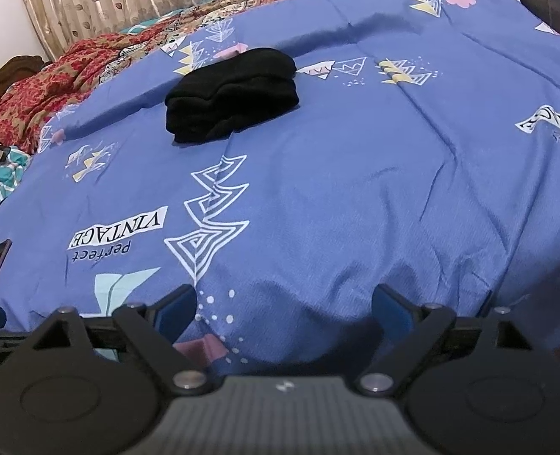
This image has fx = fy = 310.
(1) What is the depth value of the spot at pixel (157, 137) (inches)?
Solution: 20.9 inches
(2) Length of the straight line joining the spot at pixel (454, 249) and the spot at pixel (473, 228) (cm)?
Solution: 2.5 centimeters
